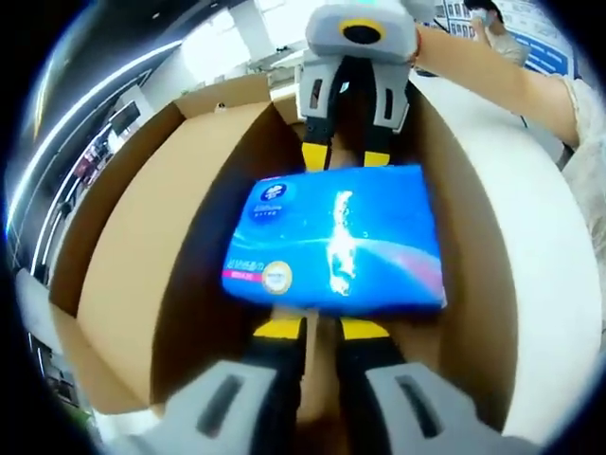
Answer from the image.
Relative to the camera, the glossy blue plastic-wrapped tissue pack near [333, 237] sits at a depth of 10.4 centimeters.
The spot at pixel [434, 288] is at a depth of 8.1 centimeters.
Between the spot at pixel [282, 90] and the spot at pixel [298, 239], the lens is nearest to the spot at pixel [298, 239].
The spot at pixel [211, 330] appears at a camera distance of 10.5 centimeters.
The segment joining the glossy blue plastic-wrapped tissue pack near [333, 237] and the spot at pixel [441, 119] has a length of 10.4 centimeters.
